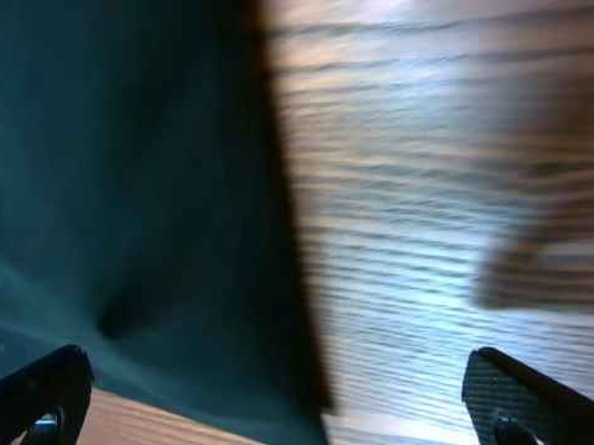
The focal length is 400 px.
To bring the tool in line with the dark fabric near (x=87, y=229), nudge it left.
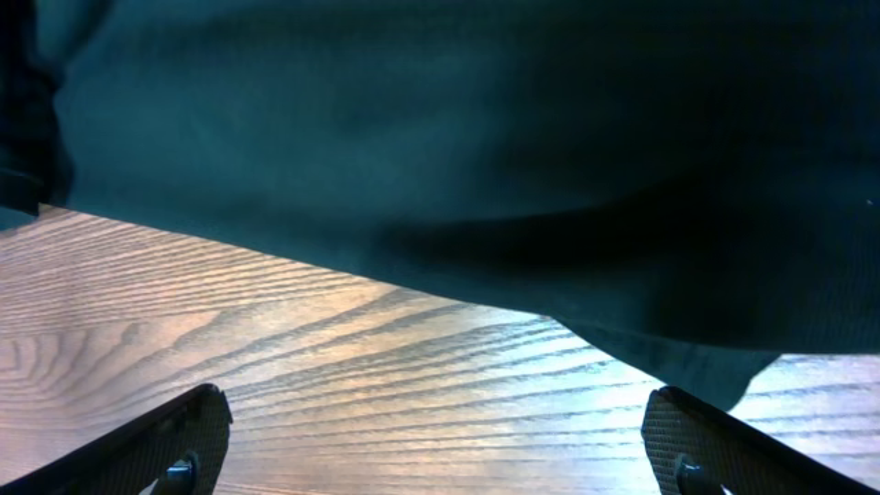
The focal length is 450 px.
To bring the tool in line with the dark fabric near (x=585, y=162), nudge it right.
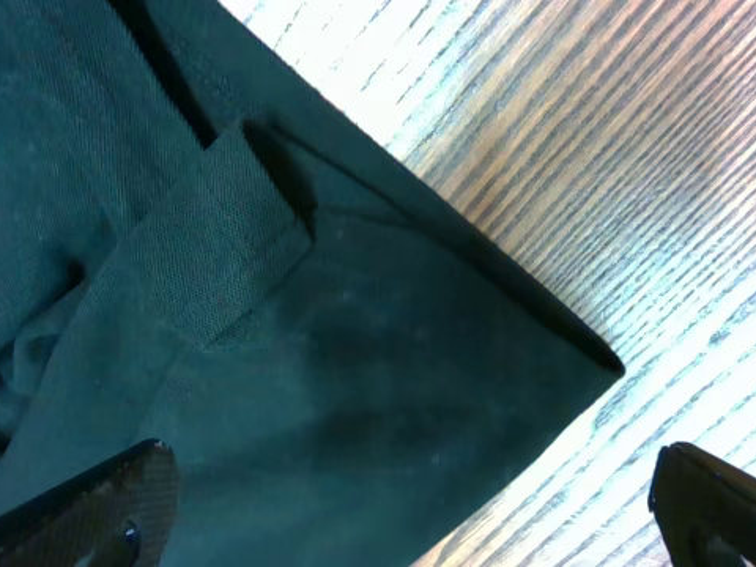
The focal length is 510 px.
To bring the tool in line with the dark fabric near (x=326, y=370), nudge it left.
